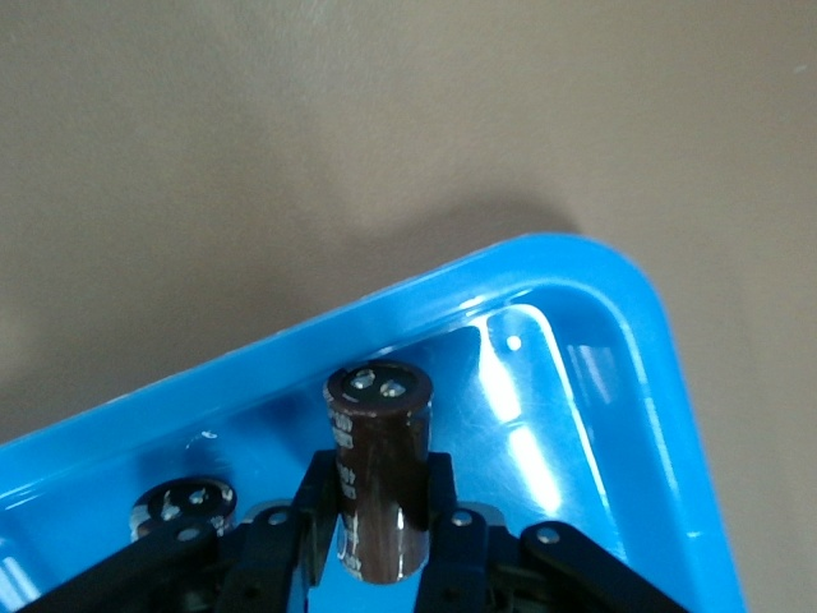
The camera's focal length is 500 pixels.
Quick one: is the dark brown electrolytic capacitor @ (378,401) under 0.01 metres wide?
no
